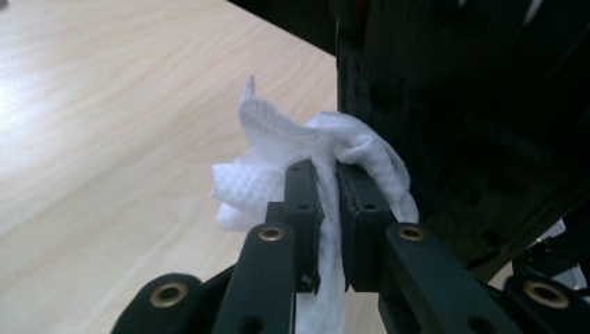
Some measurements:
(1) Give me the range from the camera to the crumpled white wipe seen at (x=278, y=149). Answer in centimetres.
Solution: 11.8 cm.
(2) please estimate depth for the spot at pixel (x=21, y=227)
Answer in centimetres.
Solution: 15.6 cm.
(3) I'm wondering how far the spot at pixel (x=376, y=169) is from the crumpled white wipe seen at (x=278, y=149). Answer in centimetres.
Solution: 4.0 cm.
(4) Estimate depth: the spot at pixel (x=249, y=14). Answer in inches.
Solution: 16.5 in.
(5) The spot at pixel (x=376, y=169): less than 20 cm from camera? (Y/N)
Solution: Y.
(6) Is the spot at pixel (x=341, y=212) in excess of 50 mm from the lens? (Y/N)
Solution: Y.
